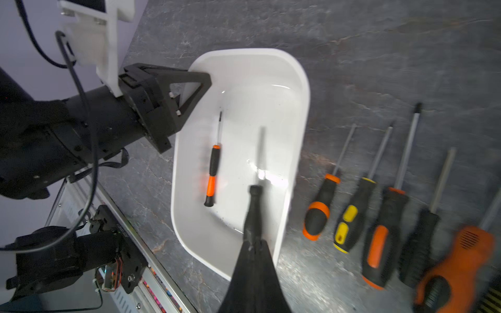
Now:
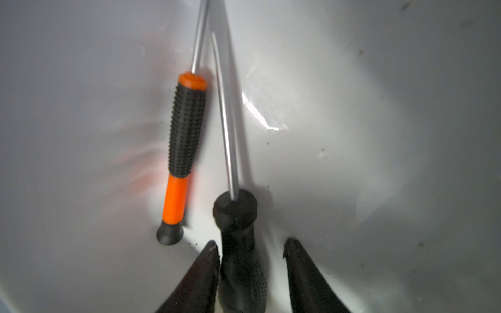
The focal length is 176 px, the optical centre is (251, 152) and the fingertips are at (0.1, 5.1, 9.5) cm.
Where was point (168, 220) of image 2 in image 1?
[208, 194]
